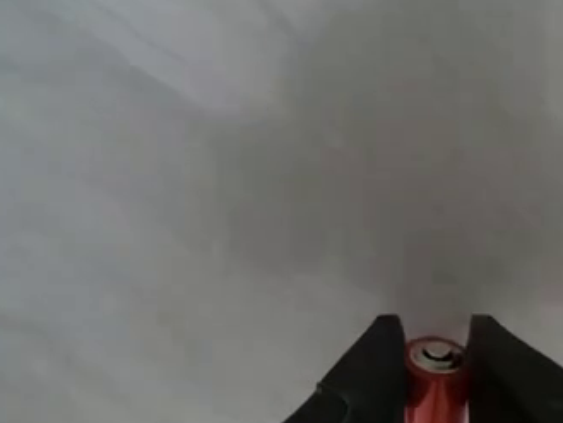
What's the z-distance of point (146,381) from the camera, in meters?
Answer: 0.142 m
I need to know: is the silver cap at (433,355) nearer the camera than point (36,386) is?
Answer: Yes
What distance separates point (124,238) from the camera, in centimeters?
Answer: 13.2 cm
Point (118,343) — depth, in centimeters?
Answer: 14.1 cm
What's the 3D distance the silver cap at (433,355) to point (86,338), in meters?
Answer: 0.088 m
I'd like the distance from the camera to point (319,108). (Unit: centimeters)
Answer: 11.0 cm
